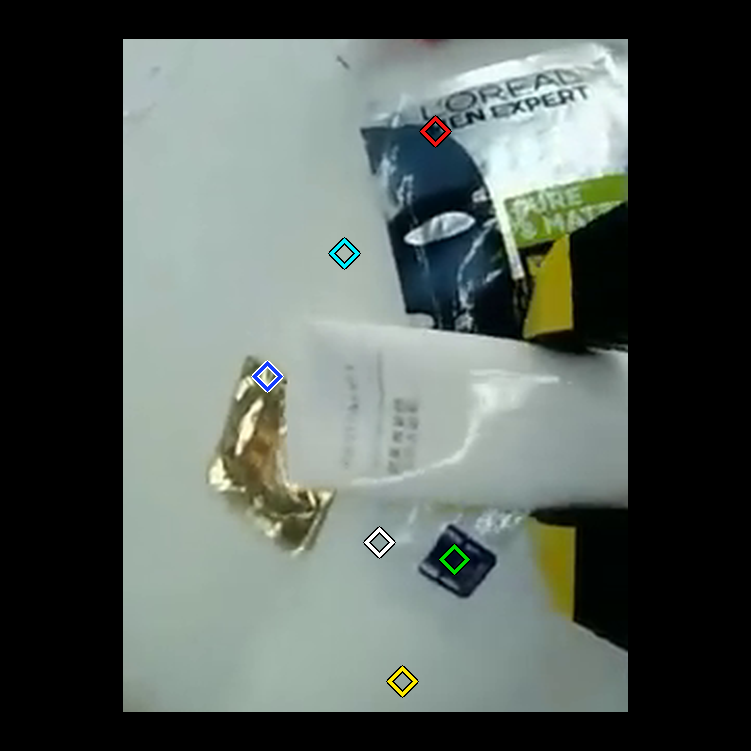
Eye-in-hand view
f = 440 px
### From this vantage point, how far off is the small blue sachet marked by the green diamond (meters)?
0.143

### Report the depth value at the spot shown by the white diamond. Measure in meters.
0.157

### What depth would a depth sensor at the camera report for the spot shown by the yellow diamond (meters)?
0.149

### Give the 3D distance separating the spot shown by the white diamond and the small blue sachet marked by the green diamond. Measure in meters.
0.030

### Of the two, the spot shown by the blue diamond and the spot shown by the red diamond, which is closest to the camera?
spot shown by the red diamond

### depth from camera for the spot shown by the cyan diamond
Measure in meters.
0.168

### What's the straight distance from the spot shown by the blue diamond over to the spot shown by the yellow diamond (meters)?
0.141

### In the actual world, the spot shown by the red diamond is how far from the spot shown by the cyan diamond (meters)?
0.061

